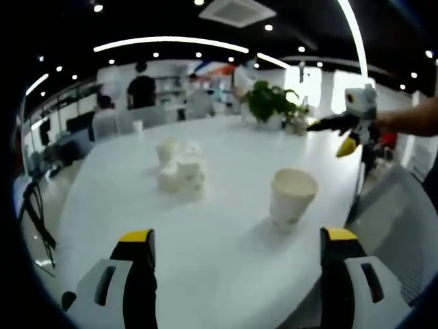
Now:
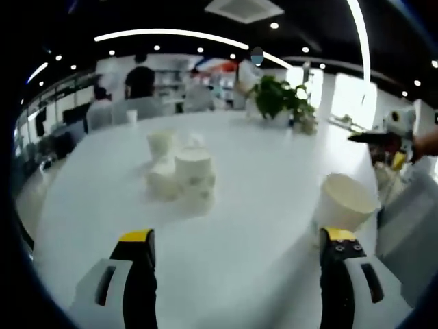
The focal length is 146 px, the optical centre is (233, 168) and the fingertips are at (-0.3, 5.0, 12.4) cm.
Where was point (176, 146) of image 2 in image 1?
[178, 153]
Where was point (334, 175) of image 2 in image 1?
[283, 170]
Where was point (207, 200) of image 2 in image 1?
[199, 191]
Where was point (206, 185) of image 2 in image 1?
[198, 180]
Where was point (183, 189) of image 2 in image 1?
[183, 184]
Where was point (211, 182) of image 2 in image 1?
[201, 178]
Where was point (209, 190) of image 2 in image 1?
[200, 184]
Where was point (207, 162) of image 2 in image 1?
[198, 164]
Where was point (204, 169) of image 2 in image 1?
[196, 169]
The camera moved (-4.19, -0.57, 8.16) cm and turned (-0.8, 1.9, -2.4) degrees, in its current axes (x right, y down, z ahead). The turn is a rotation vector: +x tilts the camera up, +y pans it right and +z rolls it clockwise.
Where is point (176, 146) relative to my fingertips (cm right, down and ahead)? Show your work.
Match in image 1: (178, 153)
Lens distortion: small
Corrected for the turn = (178, 153) rotated by (0.8, -1.9, 2.4) degrees = (173, 148)
Parallax in x = 173 - 176 = -3 px, too small to triangulate
Depth by eye ≈ 29.3 cm
Right of the camera ≈ -12.2 cm
Down from the camera ≈ -4.7 cm
Offset = (right, down, depth) - fingertips = (-12.2, -4.7, 29.3) - (-0.3, 5.0, 12.4) = (-11.9, -9.7, 16.9) cm
Would the fingertips close on that exact spot? no
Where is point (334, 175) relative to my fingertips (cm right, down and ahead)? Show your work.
Match in image 1: (283, 170)
Lens distortion: too large to triangulate
Depth by eye ≈ 14.9 cm
Right of the camera ≈ 12.4 cm
Down from the camera ≈ 0.9 cm
Offset = (right, down, depth) - fingertips = (12.4, 0.9, 14.9) - (-0.3, 5.0, 12.4) = (12.7, -4.1, 2.5) cm
Would the fingertips close on that exact spot? no
